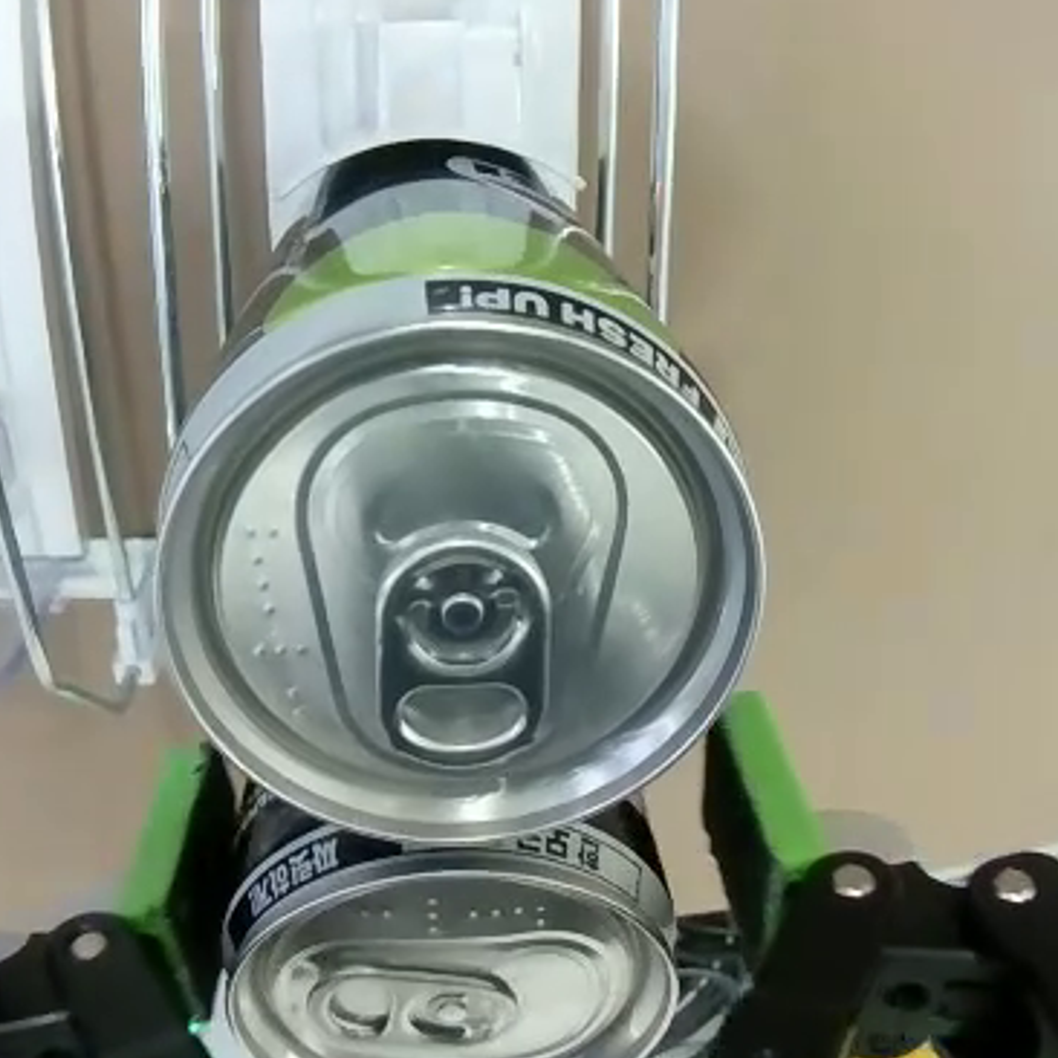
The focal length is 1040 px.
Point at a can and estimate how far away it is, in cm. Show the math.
Location: (461, 573)
Endpoints: (217, 377), (743, 662)
Size in pixels = √((743 − 217)² + (662 − 377)²) = 598 px
Real size ≈ 5.4 cm
Distance from the camera = focal length × real size / size in pixels = 1040 × 5.4 / 598 = 9.4 cm
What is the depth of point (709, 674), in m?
0.095
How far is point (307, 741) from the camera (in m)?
0.098
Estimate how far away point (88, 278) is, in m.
0.223
